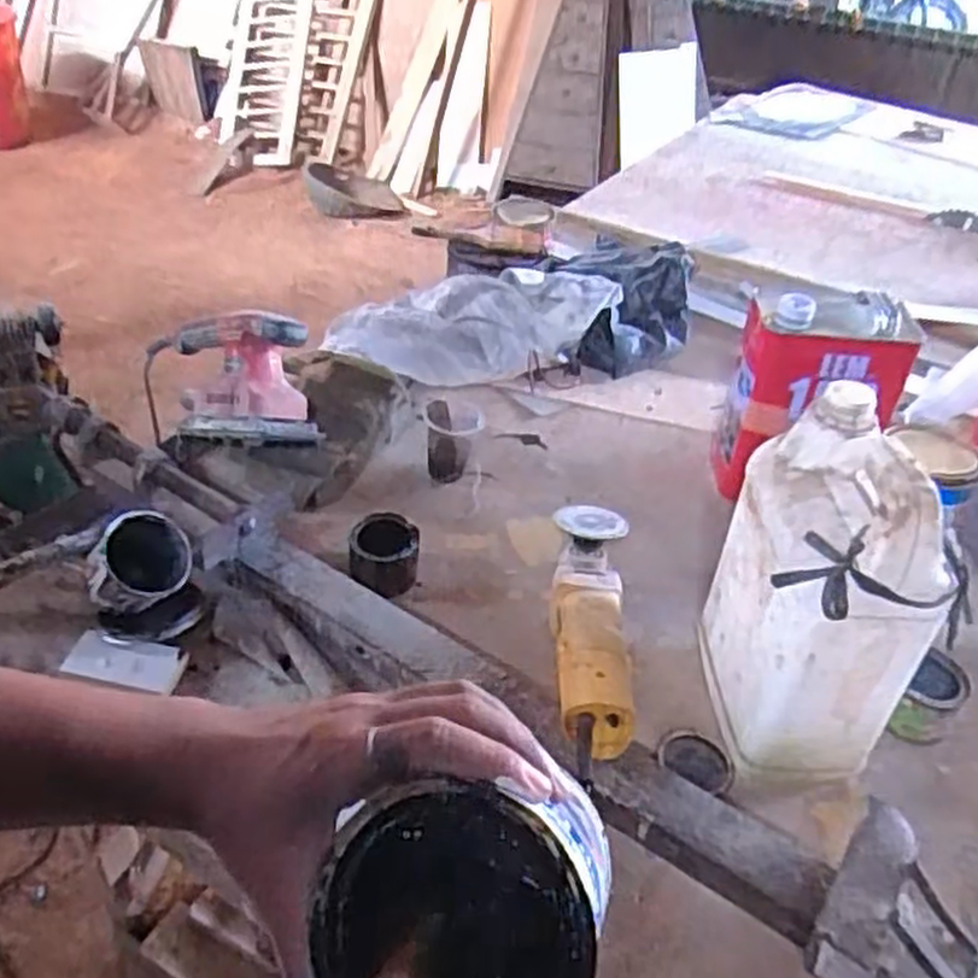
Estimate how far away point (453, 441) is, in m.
1.05
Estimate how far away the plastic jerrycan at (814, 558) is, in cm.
71.3
